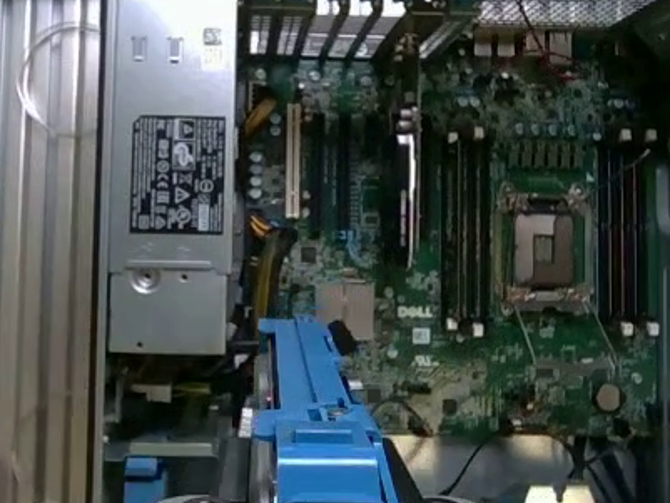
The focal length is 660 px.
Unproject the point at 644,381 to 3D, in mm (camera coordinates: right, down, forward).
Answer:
(239, 101, 549)

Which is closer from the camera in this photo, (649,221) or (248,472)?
(248,472)

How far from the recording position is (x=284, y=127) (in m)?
0.500

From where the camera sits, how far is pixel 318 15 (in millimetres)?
414

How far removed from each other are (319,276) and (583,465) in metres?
0.259

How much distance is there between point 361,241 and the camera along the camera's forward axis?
0.513 metres

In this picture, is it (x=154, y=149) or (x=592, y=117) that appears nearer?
(x=154, y=149)

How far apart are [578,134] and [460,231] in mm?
124

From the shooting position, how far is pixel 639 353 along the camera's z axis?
548 mm

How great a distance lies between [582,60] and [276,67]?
9.57 inches

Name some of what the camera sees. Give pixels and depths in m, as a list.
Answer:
- disk (313, 436): 0.111 m

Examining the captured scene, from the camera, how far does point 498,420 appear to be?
0.532 meters

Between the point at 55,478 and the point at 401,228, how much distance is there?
0.332 metres

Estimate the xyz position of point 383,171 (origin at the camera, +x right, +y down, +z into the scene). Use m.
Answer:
(0.036, -0.061, 0.500)

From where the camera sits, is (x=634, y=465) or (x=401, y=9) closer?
(x=401, y=9)

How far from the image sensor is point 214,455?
1.196 ft

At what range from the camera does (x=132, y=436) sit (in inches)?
14.89

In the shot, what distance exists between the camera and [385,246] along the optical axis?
0.481 m
